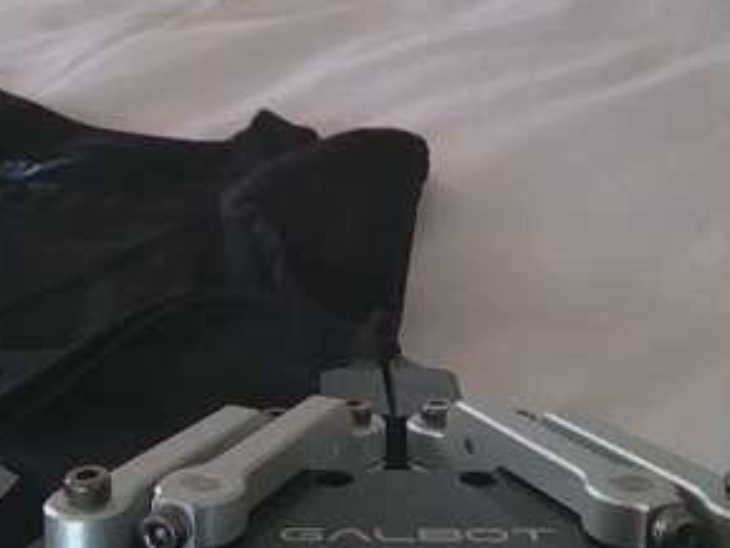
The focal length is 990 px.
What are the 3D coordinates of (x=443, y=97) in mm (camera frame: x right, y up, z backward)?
(38, 87, -483)

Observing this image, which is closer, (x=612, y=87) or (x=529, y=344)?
(x=529, y=344)

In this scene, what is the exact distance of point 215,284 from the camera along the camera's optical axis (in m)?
0.343

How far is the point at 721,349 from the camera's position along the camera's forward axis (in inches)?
13.22

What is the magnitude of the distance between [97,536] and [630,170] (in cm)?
34.4

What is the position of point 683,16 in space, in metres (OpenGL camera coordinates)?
(0.197, 0.160, -0.605)

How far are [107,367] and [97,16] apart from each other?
36.9cm

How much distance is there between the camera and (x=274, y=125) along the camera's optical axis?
0.429 metres

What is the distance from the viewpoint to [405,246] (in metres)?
0.359

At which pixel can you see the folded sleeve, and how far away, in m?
(299, 213), 0.350 m

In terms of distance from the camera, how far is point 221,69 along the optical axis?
521mm

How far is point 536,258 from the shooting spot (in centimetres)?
38.0

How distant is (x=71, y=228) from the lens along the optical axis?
1.248 ft

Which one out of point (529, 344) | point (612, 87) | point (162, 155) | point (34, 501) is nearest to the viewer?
point (34, 501)

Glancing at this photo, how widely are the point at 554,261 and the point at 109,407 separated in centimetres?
18.0

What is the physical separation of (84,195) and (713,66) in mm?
329

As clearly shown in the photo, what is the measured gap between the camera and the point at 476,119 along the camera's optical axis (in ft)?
1.514

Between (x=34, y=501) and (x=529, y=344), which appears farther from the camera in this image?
(x=529, y=344)
